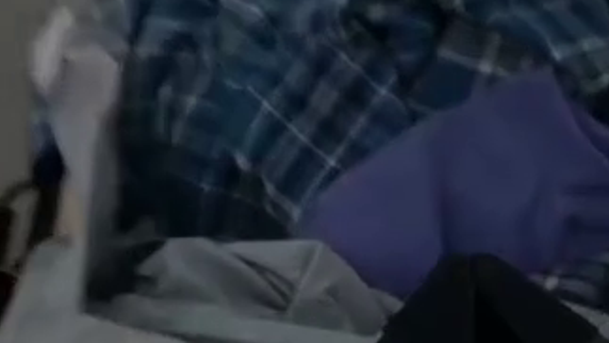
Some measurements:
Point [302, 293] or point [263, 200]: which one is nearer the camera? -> point [302, 293]
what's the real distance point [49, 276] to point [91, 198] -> roughly 3.3 cm
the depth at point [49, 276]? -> roughly 25.9 cm
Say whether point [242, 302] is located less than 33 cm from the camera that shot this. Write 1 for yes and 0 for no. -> 1
